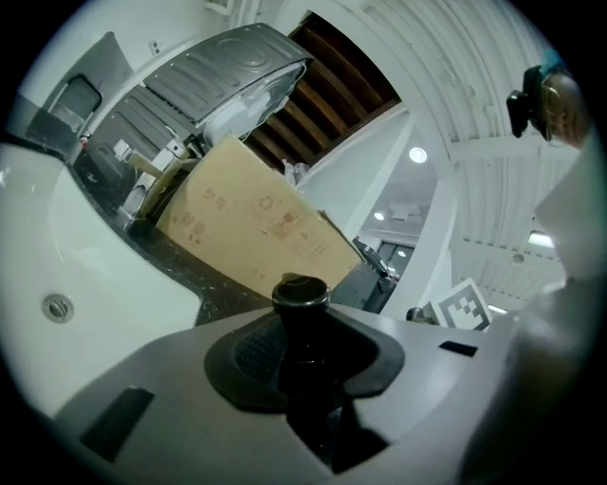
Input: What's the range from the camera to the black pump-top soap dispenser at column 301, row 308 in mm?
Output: 84
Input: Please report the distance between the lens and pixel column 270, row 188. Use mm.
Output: 305
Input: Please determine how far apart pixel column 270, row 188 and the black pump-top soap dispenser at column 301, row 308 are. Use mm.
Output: 278
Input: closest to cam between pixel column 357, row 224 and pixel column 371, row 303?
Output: pixel column 357, row 224
